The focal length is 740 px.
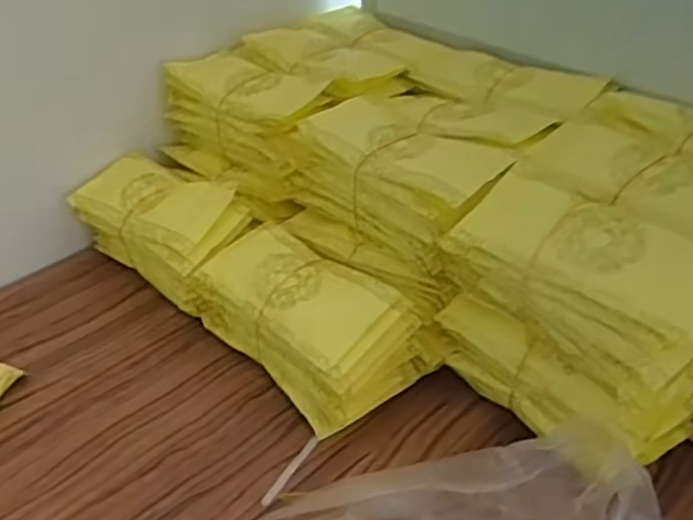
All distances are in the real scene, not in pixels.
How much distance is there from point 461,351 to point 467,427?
0.060m

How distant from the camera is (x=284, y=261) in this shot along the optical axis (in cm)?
61.4

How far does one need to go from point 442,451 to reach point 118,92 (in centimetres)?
60.3

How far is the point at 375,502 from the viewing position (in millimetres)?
460

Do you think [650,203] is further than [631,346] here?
Yes

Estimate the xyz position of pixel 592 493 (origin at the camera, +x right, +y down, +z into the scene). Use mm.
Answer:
(138, 131, 423)

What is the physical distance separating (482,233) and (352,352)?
128 mm

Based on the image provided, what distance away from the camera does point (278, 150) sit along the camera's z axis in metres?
0.683

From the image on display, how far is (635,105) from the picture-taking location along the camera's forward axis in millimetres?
634

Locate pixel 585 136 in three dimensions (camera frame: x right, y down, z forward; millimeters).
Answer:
(191, -99, 616)

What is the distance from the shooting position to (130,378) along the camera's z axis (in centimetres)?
62.2

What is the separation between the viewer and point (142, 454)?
0.563m

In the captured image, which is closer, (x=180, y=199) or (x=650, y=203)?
(x=650, y=203)

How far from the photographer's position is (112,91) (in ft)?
2.965

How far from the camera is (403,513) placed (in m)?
0.469

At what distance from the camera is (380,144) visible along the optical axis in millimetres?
619

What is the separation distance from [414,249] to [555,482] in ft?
0.664

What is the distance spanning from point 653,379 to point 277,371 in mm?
280

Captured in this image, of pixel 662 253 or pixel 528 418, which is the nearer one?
pixel 662 253

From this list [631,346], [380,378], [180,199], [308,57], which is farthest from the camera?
[308,57]

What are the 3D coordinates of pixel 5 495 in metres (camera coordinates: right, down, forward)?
(-0.249, 0.172, 0.522)

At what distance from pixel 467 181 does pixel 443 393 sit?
0.175 m

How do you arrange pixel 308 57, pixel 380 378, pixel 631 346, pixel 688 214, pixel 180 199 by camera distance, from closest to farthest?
pixel 631 346, pixel 688 214, pixel 380 378, pixel 180 199, pixel 308 57
